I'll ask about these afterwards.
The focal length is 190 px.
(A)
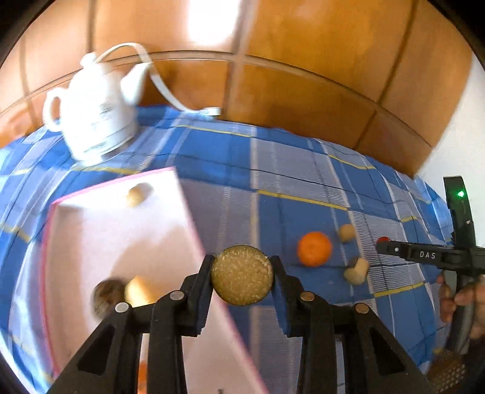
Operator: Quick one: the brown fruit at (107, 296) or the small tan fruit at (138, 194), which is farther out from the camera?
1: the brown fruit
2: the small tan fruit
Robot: 2
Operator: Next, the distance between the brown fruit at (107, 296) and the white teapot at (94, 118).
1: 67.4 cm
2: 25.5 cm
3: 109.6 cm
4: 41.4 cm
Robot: 2
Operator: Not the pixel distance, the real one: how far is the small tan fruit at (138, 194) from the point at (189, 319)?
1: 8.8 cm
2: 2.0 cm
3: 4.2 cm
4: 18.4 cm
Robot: 4
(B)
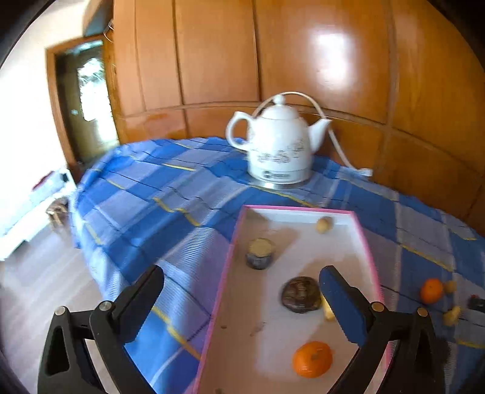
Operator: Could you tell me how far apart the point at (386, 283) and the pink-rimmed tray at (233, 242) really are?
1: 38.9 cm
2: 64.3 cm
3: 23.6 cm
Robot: 3
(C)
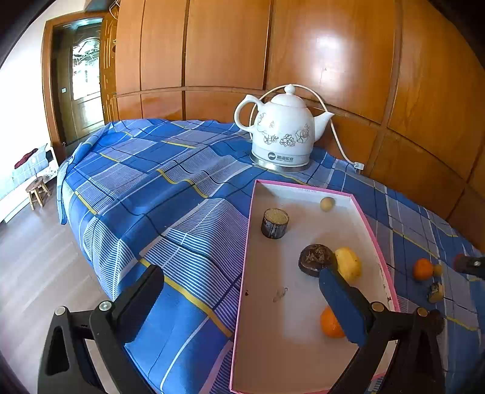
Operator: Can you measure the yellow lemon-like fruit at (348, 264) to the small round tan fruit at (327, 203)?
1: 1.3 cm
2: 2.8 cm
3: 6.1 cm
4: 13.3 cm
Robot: 4
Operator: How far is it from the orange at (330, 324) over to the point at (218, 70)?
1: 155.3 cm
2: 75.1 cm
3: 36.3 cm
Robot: 2
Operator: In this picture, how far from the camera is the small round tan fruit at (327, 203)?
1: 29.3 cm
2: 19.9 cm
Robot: 1
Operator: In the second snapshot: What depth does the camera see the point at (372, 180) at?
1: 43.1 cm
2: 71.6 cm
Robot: 1
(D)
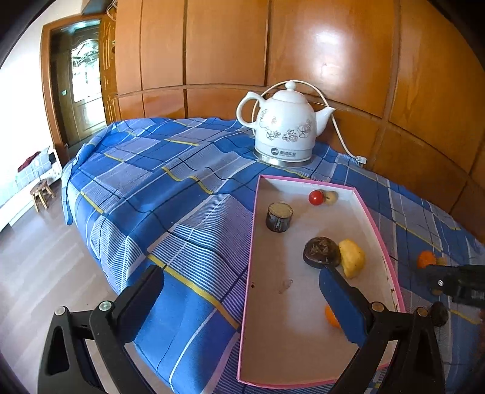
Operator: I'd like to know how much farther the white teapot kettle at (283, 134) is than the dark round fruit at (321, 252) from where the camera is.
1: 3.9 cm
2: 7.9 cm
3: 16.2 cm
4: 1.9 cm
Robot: 3
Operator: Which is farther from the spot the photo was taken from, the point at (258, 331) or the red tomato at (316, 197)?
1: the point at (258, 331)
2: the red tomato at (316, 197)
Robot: 2
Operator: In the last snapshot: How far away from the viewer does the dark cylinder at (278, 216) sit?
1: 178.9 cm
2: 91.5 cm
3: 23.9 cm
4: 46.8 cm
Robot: 3
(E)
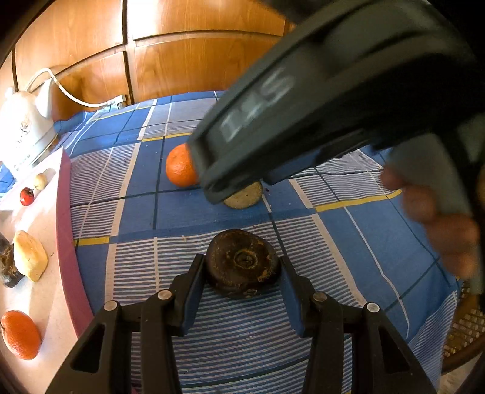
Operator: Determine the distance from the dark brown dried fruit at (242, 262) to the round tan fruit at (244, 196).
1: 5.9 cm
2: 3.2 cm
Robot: 1
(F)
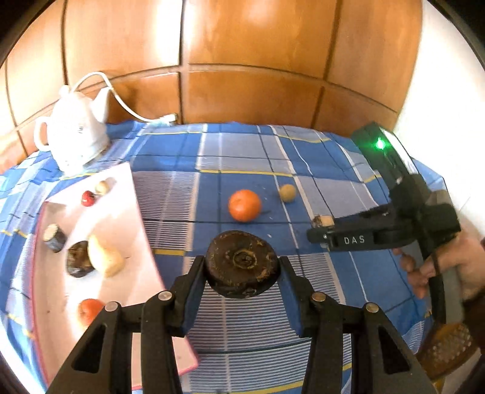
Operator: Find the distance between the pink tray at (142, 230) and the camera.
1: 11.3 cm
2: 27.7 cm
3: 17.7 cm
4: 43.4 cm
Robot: 3
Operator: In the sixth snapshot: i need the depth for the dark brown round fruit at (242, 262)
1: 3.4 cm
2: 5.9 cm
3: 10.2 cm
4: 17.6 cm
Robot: 3
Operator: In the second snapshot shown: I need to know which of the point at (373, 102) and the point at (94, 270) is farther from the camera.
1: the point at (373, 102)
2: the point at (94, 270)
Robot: 1
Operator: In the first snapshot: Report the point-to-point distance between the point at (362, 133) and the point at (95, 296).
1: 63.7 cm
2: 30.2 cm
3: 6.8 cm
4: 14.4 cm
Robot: 1
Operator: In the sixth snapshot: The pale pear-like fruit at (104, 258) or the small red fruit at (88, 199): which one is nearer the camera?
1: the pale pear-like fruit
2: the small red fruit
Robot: 1
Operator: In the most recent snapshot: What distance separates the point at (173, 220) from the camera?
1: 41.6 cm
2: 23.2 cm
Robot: 2
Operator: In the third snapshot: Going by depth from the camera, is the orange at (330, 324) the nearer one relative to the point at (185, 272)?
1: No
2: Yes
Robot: 2
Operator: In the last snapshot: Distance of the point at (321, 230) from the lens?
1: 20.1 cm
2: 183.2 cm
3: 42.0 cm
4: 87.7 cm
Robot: 1
